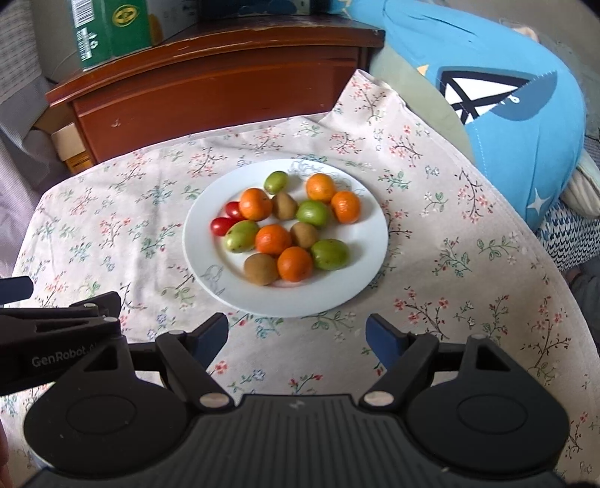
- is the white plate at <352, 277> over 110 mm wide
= yep
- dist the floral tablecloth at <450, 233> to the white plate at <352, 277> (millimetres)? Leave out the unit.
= 121
